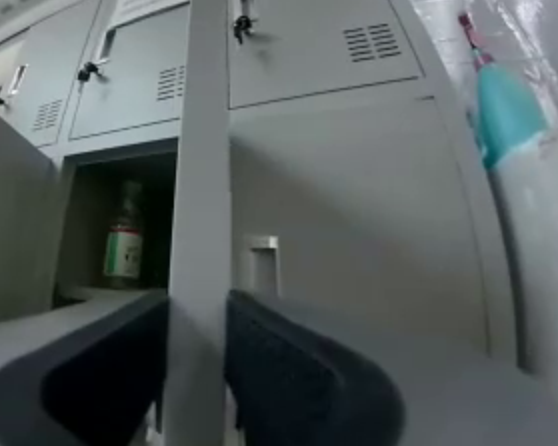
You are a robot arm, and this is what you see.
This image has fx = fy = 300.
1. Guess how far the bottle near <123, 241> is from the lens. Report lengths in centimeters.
47.3 cm
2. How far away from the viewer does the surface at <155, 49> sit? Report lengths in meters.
0.427 m
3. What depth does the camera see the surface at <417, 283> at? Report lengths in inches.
11.9 in
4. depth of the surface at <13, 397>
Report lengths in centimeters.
4.4 cm
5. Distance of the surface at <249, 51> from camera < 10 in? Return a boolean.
False
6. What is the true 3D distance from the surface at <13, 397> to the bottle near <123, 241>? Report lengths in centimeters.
47.9 cm
